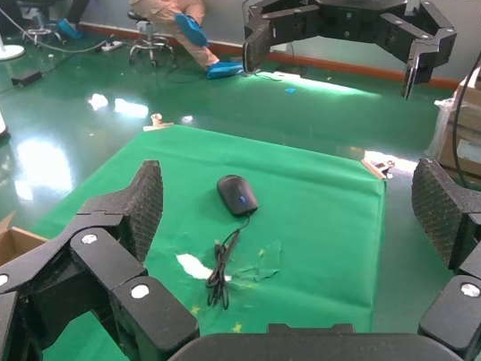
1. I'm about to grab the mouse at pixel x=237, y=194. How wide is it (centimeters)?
Somewhere near 5.9 centimeters.
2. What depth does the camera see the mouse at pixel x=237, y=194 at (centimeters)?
73.2 centimeters, roughly.
